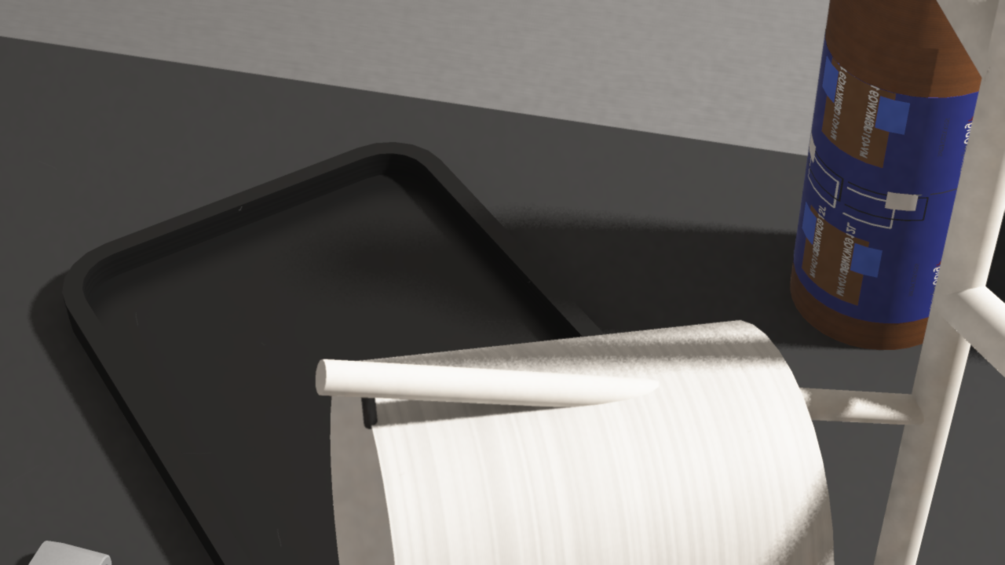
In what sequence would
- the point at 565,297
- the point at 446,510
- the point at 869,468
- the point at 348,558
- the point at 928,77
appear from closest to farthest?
the point at 446,510 → the point at 348,558 → the point at 928,77 → the point at 869,468 → the point at 565,297

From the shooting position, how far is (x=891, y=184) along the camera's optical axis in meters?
0.607

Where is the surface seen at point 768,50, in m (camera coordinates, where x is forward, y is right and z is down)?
(2.385, 0.378, -0.330)

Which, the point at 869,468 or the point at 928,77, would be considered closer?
the point at 928,77

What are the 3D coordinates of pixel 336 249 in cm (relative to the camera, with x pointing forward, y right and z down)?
(70.7, -7.0, -1.4)

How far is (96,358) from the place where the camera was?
651 mm

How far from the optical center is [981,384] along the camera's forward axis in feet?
2.130

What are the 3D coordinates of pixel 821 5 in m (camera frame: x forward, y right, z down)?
(2.467, 0.470, -0.409)

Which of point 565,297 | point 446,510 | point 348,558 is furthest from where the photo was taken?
point 565,297

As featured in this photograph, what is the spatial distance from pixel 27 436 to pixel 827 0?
2011mm

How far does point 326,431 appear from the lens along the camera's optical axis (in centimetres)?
63.2

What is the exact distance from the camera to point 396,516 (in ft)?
0.979

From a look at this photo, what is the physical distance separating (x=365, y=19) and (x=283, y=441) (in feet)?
6.187

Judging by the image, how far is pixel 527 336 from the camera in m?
0.668

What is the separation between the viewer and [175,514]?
23.95 inches

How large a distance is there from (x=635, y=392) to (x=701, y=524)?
1.10 inches

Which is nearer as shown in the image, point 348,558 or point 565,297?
point 348,558

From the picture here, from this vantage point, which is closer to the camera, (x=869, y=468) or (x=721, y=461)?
(x=721, y=461)

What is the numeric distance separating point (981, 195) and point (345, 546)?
0.492 ft

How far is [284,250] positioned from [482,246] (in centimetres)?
8.4

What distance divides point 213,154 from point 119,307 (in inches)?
4.15

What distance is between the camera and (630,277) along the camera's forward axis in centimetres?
69.7

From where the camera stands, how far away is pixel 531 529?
0.303m
